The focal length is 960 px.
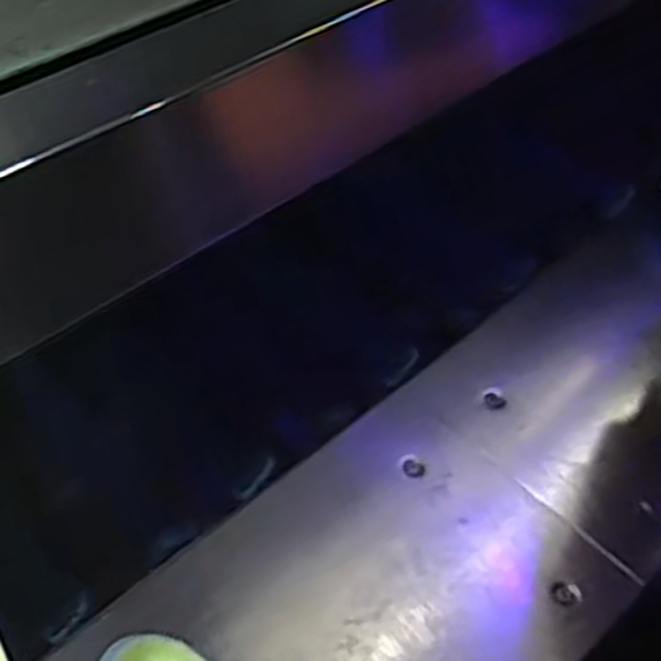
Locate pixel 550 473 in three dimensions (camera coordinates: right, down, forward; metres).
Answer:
(0.173, 0.114, 0.815)

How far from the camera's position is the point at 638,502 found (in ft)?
2.674

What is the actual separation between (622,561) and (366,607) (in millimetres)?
204

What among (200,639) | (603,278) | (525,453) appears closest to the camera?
(200,639)

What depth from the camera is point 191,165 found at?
794 mm

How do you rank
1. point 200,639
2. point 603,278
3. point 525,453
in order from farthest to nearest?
point 603,278
point 525,453
point 200,639

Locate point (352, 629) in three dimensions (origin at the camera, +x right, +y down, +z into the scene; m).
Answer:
(0.013, 0.206, 0.686)

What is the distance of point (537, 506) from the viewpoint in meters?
0.789

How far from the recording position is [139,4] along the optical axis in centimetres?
42.0

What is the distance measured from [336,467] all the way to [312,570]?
0.091m

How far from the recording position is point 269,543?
74.6cm

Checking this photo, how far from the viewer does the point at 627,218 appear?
3.563ft

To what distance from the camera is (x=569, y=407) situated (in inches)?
34.61

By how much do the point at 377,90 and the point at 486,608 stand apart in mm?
439

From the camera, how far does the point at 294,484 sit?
0.778 m

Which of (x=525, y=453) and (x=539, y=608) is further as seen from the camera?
(x=525, y=453)

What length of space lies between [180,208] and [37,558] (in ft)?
0.995

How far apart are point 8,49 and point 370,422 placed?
0.501 meters

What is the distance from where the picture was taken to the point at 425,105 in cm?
90.1

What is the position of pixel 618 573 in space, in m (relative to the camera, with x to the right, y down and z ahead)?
(0.209, 0.179, 0.763)

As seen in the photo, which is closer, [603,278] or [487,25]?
[487,25]

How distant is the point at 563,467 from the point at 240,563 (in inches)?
11.00
